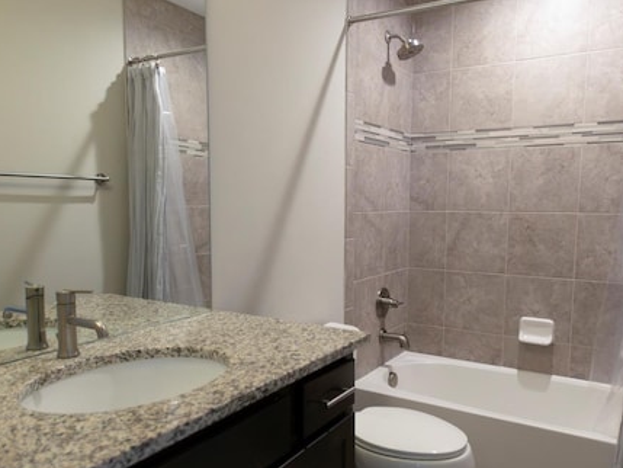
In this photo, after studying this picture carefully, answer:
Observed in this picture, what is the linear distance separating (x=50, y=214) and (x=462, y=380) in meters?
2.28

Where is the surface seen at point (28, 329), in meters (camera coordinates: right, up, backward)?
(-0.66, -0.23, -1.23)

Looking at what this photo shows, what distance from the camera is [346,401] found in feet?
4.42

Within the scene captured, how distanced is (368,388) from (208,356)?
134 centimetres

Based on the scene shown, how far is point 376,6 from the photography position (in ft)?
8.59

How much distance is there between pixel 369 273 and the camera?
8.68ft

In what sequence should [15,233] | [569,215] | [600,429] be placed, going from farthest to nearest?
[569,215], [600,429], [15,233]

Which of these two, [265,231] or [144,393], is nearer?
[144,393]

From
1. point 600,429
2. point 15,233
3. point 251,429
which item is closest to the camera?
point 251,429

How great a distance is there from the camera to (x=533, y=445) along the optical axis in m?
2.04

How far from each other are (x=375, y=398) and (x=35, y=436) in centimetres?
182

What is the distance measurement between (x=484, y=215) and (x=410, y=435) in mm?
1394

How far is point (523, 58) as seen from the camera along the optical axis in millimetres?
2636

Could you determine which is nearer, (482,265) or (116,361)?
(116,361)

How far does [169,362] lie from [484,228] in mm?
2007

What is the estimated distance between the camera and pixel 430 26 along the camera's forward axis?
2.90 meters

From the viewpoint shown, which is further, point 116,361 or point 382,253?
point 382,253

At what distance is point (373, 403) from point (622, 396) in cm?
107

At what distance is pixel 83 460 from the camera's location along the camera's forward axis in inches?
29.1

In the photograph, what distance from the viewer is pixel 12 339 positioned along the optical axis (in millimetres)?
1234

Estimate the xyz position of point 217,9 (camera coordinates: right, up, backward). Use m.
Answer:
(-0.31, 0.75, -1.78)

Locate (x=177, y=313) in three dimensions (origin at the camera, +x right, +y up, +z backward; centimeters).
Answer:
(-43, -26, -165)

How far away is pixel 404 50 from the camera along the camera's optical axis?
2674 mm
